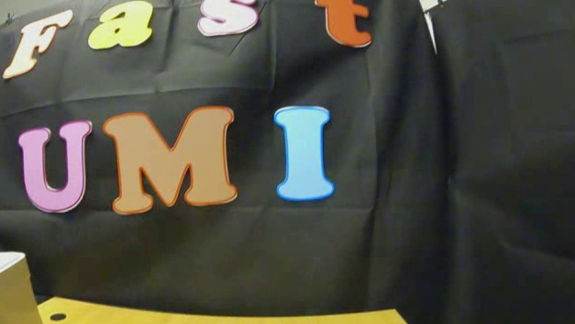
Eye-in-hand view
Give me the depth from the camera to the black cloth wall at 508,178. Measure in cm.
68.0 cm

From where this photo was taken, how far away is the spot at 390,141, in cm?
88.4 cm

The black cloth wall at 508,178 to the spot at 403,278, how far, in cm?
47.8 cm

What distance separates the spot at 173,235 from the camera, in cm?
78.6 cm

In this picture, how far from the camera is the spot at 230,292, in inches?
30.8 in

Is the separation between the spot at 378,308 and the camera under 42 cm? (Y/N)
N

